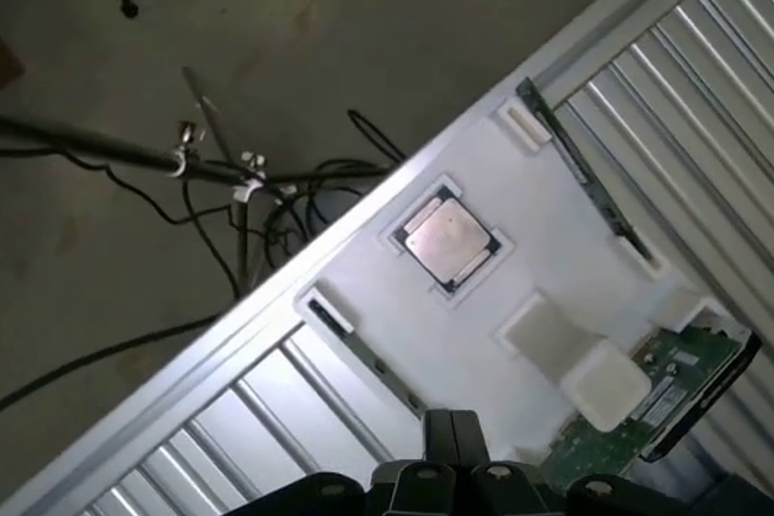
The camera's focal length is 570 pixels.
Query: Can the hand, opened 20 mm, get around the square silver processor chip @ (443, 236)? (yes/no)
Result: No.
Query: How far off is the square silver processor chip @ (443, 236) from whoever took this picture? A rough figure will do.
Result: 35 cm.
